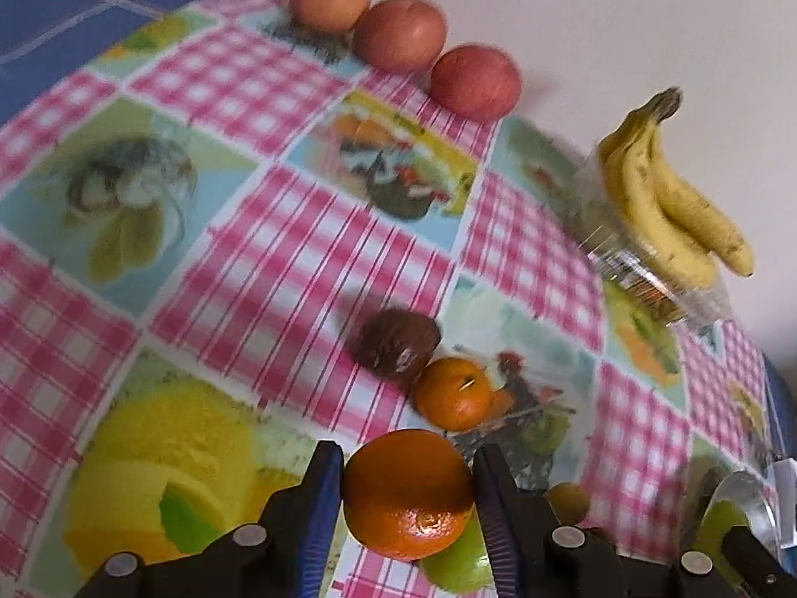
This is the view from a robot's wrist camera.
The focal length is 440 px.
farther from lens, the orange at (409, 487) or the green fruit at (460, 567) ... The green fruit.
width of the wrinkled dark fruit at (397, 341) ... 0.033 meters.
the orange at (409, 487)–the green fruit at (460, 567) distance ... 0.073 meters.
